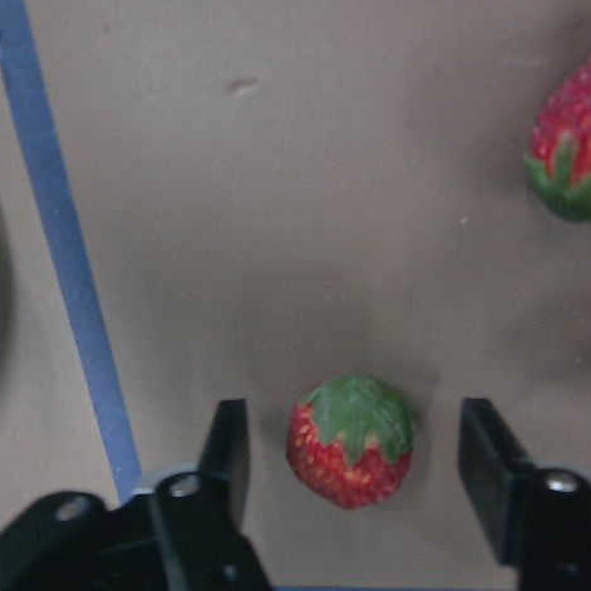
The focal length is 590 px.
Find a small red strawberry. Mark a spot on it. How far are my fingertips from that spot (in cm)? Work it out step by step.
Where the fingertips would meet: pixel (354, 430), depth ≈ 15.9 cm
Small red strawberry: pixel (348, 446), depth ≈ 13.6 cm
Ahead = object depth − fingertip depth = 13.6 − 15.9 = -2.3 cm
Right of the fingertips ≈ -0.3 cm
Down from the fingertips ≈ -0.2 cm
Distance = √(ahead² + right² + down²) = √((-2.3)² + (-0.3)² + (-0.2)²) = 2.3 cm
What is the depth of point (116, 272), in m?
0.150
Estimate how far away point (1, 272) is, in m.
0.152
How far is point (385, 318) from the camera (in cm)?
14.9
